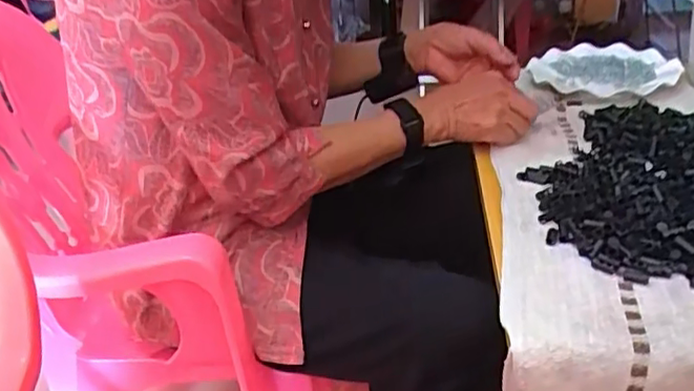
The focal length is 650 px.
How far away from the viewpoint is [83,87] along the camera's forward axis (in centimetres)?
68.7

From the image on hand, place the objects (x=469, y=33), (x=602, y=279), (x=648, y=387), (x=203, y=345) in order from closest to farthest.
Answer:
(x=648, y=387) → (x=602, y=279) → (x=203, y=345) → (x=469, y=33)

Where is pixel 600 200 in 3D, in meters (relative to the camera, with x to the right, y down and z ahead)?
(0.233, 0.005, 0.617)

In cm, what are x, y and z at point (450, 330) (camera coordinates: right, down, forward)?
(10.0, 13.0, 63.1)

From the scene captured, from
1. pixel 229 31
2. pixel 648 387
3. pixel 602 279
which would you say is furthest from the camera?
pixel 229 31

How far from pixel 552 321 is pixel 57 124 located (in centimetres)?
70.2

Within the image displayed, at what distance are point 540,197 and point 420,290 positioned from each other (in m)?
0.15

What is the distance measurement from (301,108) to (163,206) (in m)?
0.19

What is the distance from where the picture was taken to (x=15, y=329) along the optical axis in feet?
1.61

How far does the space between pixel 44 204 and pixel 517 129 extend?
2.060 ft

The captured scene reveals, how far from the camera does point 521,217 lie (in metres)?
0.64

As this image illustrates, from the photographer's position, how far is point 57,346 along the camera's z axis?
811 mm

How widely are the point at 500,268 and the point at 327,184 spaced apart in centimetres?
22.6

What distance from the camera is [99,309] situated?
79.4 cm

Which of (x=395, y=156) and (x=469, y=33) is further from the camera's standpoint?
(x=469, y=33)

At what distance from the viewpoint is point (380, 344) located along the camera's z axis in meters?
0.65

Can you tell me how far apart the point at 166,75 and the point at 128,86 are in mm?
77

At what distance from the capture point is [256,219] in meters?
0.70

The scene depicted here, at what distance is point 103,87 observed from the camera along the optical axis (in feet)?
2.18

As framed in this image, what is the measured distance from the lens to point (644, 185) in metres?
0.65

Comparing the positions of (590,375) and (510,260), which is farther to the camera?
(510,260)

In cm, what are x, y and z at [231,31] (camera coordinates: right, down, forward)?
(-11.2, -15.9, 63.1)

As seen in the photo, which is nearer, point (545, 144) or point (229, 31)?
point (229, 31)
